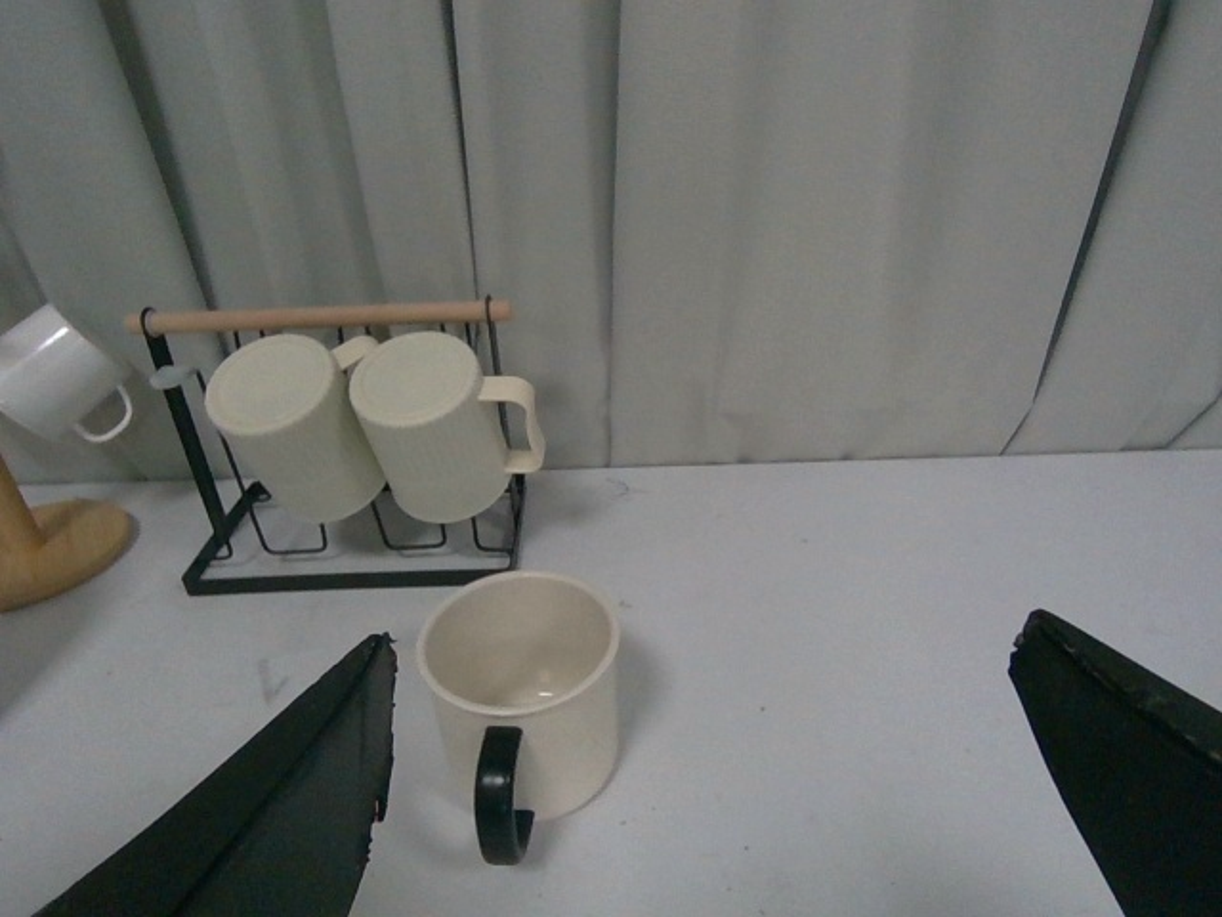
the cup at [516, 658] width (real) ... 8.0 cm
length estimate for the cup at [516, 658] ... 12.0 cm
